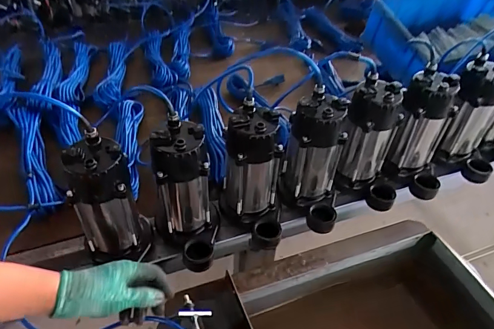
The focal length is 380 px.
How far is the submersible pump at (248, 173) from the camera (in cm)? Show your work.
Edge pixels: (254, 104), (251, 245)
True span ~ 25.9 cm
Apparent span = sqrt((254 - 251)**2 + (245 - 104)**2) = 141 px
Depth = focal length * true span / apparent span = 380 * 25.9 / 141 = 69.8 cm
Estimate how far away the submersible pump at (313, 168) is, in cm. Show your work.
Edge pixels: (323, 84), (306, 223)
True span ~ 26.9 cm
Apparent span = sqrt((323 - 306)**2 + (223 - 84)**2) = 140 px
Depth = focal length * true span / apparent span = 380 * 26.9 / 140 = 73.0 cm
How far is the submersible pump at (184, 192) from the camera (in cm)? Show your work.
Edge pixels: (175, 113), (188, 267)
True span ~ 26.6 cm
Apparent span = sqrt((188 - 175)**2 + (267 - 113)**2) = 155 px
Depth = focal length * true span / apparent span = 380 * 26.6 / 155 = 65.2 cm
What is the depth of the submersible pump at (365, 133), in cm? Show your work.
Edge pixels: (377, 76), (366, 203)
True span ~ 26.0 cm
Apparent span = sqrt((377 - 366)**2 + (203 - 76)**2) = 127 px
Depth = focal length * true span / apparent span = 380 * 26.0 / 127 = 77.8 cm
